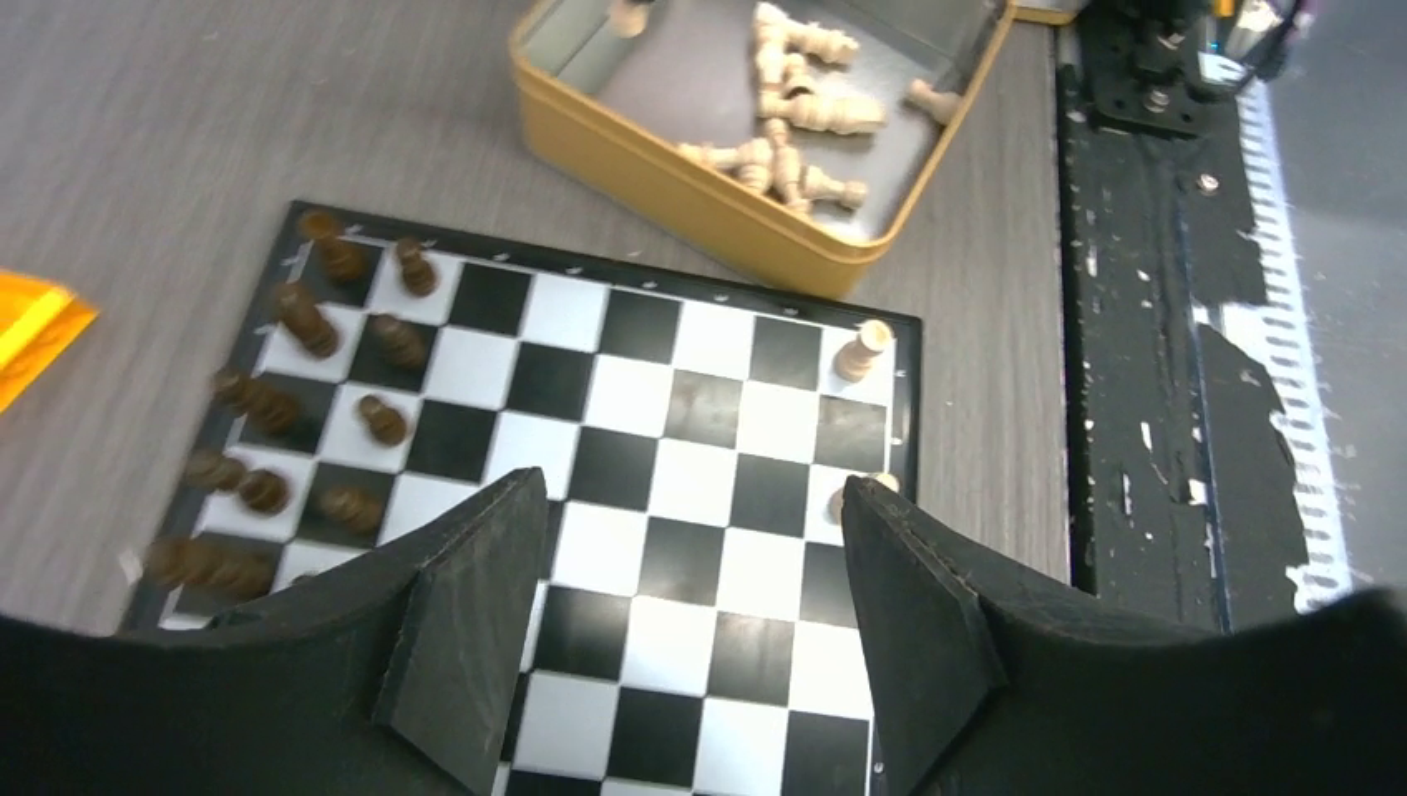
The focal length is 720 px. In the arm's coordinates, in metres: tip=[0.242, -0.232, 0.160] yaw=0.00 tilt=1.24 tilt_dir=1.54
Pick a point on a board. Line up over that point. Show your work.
Board: at (632, 377)
Where the gripper would land: (661, 573)
Error right in the picture ≈ -0.013 m
Error up in the picture ≈ 0.080 m
Picture right, in the arm's axes = (cos(yaw), sin(yaw)) = (cos(0.00), sin(0.00)) = (1.000, 0.000)
Picture up, in the arm's axes = (-sin(yaw), cos(yaw)) = (0.000, 1.000)
Move = error right · picture right + error up · picture up = -0.013 · (1.000, 0.000) + 0.080 · (0.000, 1.000) = (-0.013, 0.080) m
Goal = tip + move = (0.242, -0.232) + (-0.013, 0.080) = (0.229, -0.152) m
Distance to move = √((-0.013)² + 0.080²) = 0.081 m
Lined up before moving (within 0.02 m)? 0.081 ≥ 0.02, so no
